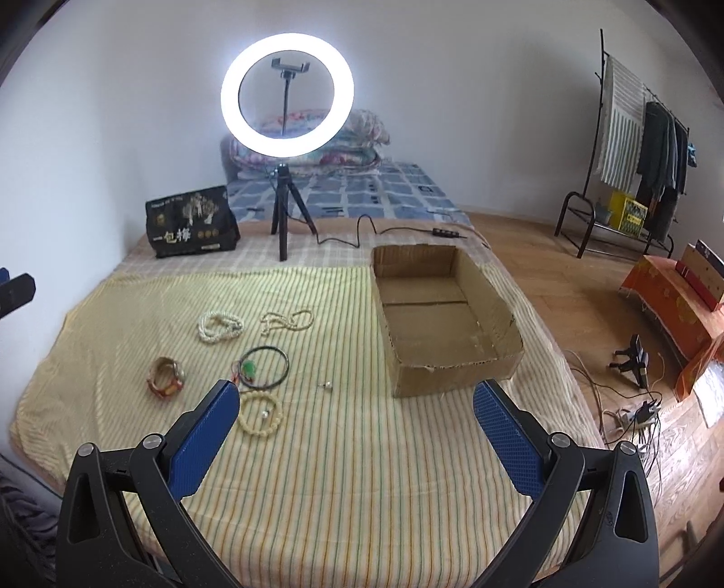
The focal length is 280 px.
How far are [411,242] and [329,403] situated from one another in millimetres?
441

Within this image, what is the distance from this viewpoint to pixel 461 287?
467mm

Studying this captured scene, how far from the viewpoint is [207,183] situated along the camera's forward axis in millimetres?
1014

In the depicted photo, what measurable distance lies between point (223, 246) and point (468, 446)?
2.006 feet

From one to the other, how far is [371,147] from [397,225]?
65.5 cm

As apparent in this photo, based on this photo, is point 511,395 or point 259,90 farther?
point 259,90

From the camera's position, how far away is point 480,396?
9.9 centimetres

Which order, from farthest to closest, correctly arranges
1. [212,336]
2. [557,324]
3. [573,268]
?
1. [573,268]
2. [557,324]
3. [212,336]

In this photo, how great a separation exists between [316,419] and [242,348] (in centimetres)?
15.3

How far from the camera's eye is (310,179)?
3.744 ft

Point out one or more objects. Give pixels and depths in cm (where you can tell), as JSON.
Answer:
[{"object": "tiny earring", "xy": [326, 386], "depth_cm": 32.1}, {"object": "ring light", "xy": [288, 97]}, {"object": "cream bead bracelet", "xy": [260, 414]}, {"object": "dark bangle", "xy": [267, 367]}, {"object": "cardboard box", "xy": [453, 367], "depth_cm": 27.2}]

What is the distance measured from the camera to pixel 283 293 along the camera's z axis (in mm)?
464

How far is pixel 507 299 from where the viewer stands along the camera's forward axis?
45.7 centimetres

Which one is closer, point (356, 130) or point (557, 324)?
point (557, 324)

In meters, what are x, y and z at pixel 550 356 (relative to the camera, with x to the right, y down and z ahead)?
(0.300, 0.085, 0.347)

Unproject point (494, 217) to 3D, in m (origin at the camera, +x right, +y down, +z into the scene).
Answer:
(0.988, -0.599, 1.757)

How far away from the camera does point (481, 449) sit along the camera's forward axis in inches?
9.98

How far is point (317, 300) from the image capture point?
0.451m
